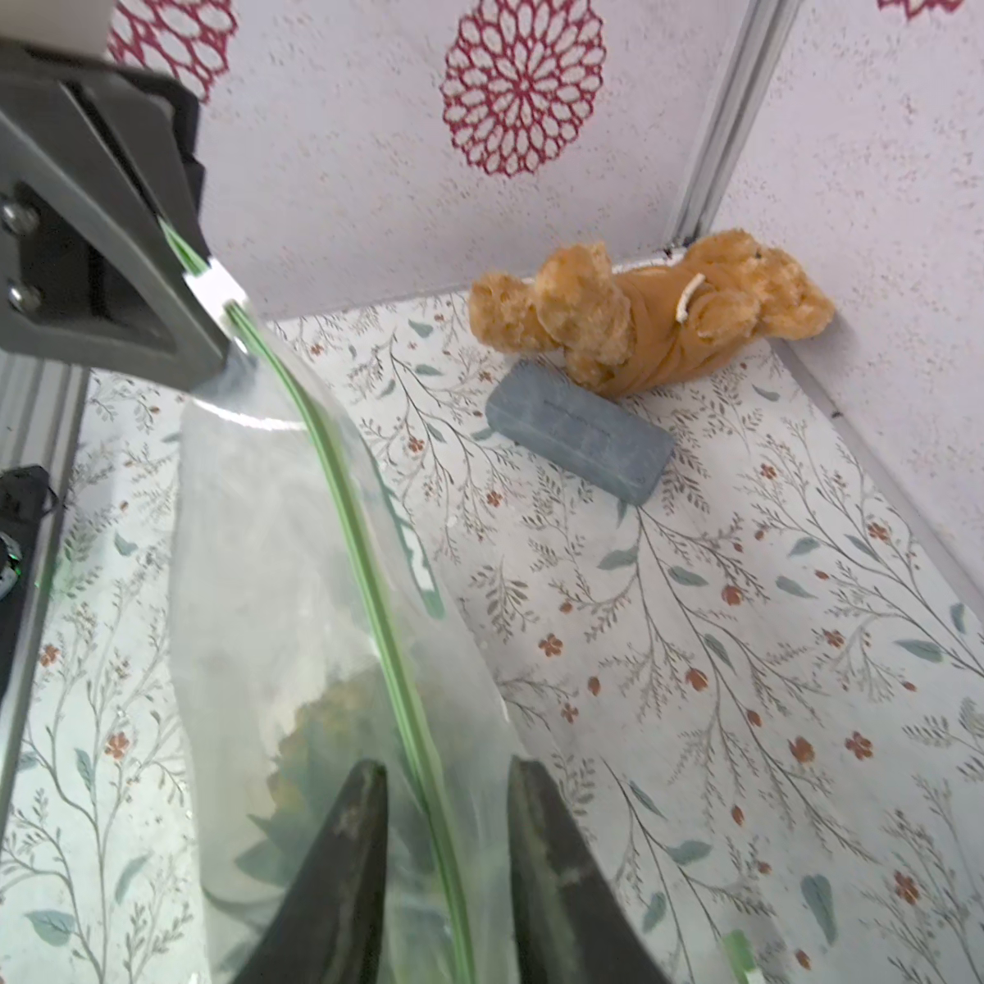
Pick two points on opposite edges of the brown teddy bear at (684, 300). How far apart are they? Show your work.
Real span ≈ 29.1 cm
Endpoints: (490, 346), (805, 272)
Span in pixels = √((805 − 490)² + (346 − 272)²) = 324 px
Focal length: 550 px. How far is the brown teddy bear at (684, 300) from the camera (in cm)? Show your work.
Depth = focal length × real span ÷ span in pixels = 550 × 29.1 ÷ 324 = 49.4 cm
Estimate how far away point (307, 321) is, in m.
0.615
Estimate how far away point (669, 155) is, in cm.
65.5
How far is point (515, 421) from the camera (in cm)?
49.7
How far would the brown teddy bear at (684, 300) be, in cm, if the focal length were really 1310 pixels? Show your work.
Depth = focal length × real span ÷ span in pixels = 1310 × 29.1 ÷ 324 = 117.7 cm
